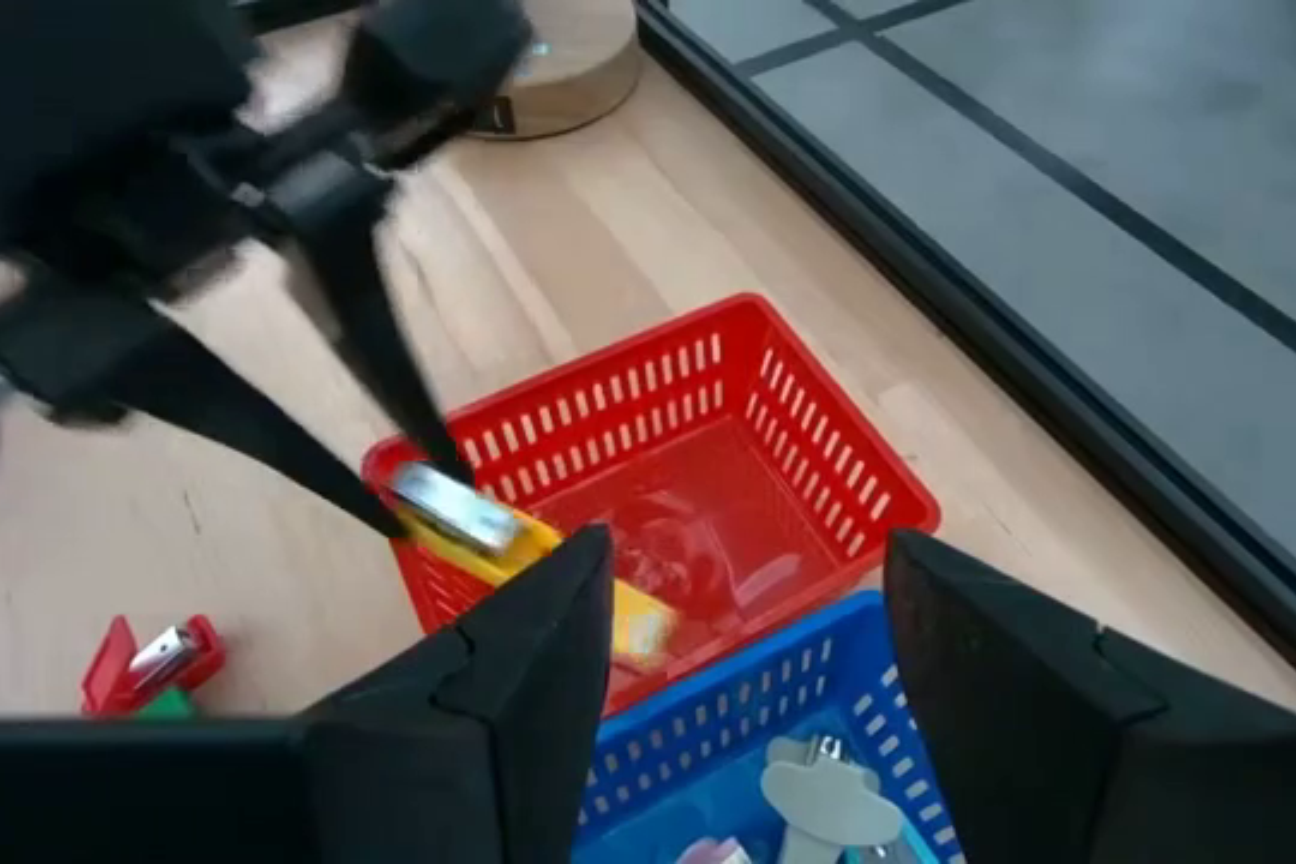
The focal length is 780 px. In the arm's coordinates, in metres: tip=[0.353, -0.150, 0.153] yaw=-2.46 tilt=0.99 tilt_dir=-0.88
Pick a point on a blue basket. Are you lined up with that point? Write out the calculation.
Blue basket: at (807, 685)
Going straight down, the gripper lands at: (723, 800)
Error right in the picture ≈ 0.027 m
Error up in the picture ≈ 0.031 m
Picture right, in the arm's axes = (cos(yaw), sin(yaw)) = (cos(-2.46), sin(-2.46)) = (-0.777, -0.630)
Picture up, in the arm's axes = (-sin(yaw), cos(yaw)) = (0.630, -0.777)
Move = error right · picture right + error up · picture up = 0.027 · (-0.777, -0.630) + 0.031 · (0.630, -0.777) = (-0.001, -0.041) m
Goal = tip + move = (0.353, -0.150) + (-0.001, -0.041) = (0.352, -0.191) m
Distance to move = √((-0.001)² + (-0.041)²) = 0.041 m
Lined up (within 0.02 m)? 0.041 ≥ 0.02, so no
